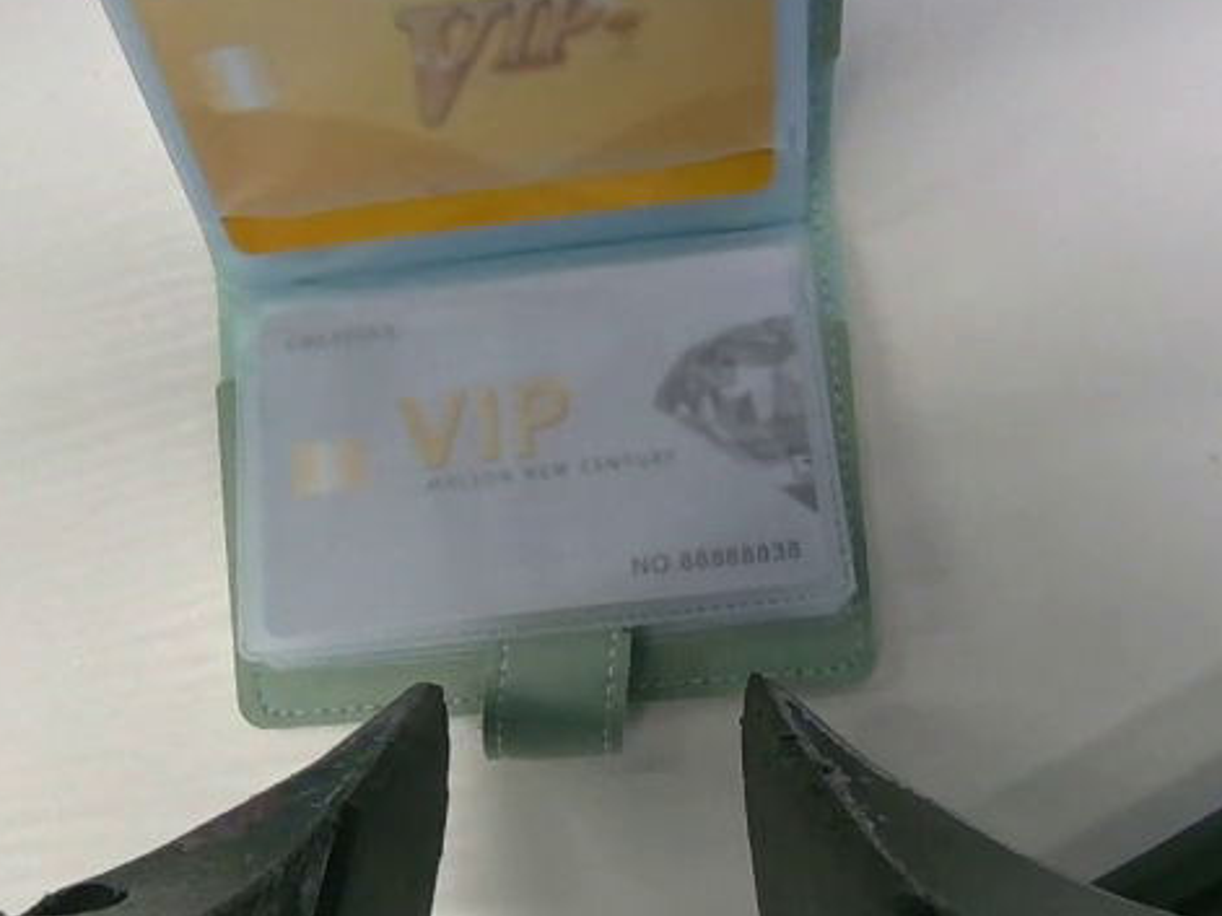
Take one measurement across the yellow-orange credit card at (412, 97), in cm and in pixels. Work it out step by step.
Physical span: about 8.5 cm
Edges: (169, 97), (774, 97)
Span in pixels = 774 - 169 = 605 px
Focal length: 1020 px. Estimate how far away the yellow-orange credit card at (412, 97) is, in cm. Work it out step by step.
Depth = focal length * physical span / span in pixels = 1020 * 8.5 / 605 = 14.3 cm
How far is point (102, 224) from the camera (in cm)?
17.5
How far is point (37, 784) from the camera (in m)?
0.173
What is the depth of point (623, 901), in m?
0.167
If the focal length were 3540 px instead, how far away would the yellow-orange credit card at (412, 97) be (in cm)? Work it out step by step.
Depth = focal length * physical span / span in pixels = 3540 * 8.5 / 605 = 49.7 cm
